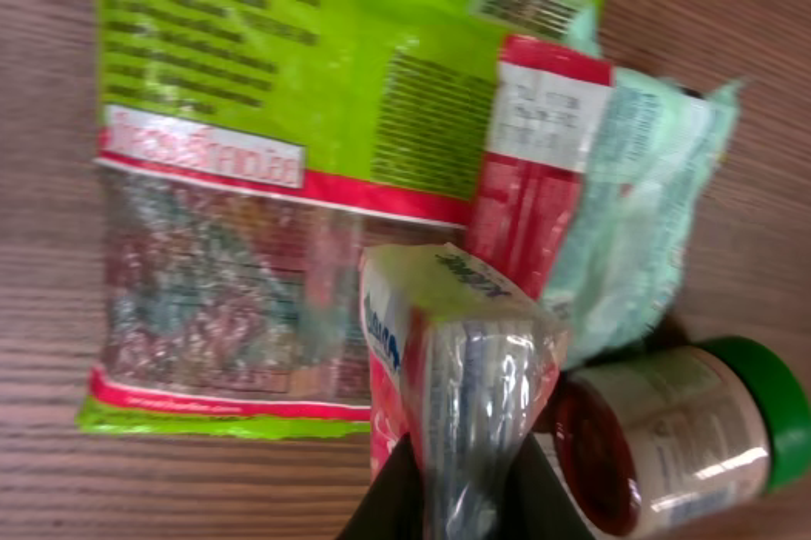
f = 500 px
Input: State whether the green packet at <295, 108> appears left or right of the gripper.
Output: left
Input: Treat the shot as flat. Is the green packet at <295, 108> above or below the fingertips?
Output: above
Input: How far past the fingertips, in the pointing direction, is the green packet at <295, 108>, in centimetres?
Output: roughly 7.0 cm
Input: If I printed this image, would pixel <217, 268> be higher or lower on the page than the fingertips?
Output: higher
